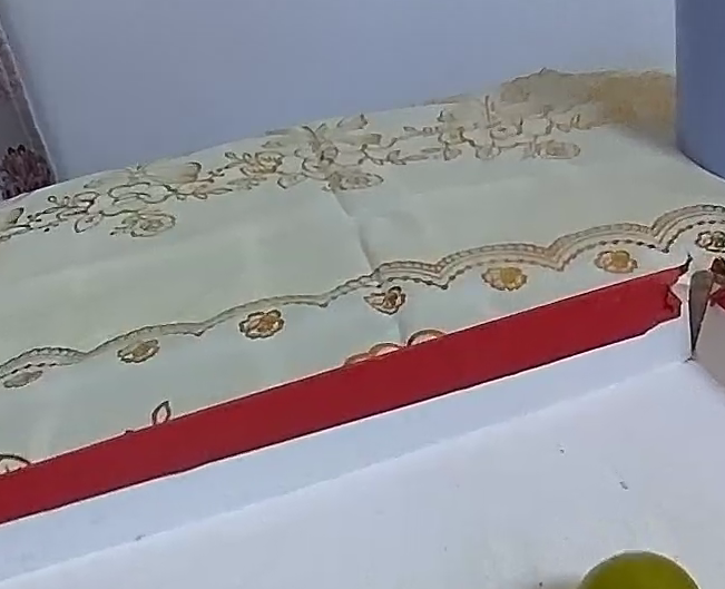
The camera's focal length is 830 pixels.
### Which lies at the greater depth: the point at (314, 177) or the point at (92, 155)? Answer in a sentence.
The point at (92, 155) is the farther one.

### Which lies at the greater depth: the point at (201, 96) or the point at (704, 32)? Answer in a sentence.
The point at (201, 96) is the farther one.

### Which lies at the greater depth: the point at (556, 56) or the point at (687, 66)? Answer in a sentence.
The point at (556, 56) is the farther one.

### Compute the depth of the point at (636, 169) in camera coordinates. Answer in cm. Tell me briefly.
Maybe 44.1 centimeters.

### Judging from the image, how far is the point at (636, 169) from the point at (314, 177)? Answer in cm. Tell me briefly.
Just about 18.3 centimeters.

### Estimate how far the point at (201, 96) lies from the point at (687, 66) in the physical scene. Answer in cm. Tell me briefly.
Just about 89.2 centimeters.

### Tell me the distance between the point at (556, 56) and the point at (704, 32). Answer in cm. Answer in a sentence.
It's about 78.3 centimeters.

